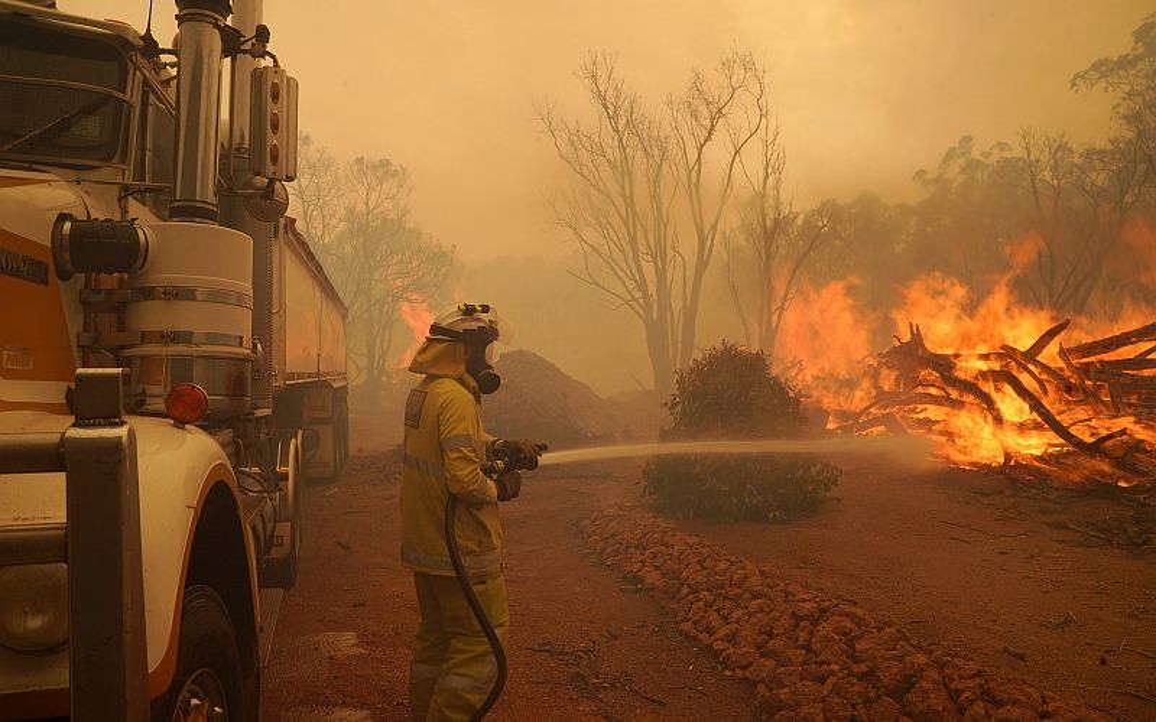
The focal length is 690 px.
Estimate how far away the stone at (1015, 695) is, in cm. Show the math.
Opposite edges: (990, 690), (1041, 696)
Real span ≈ 29.2 cm
Span in the image = √((1041 − 990)² + (696 − 690)²) = 51 px
Depth = focal length × real span / span in the image = 690 × 29.2 / 51 = 395.1 cm
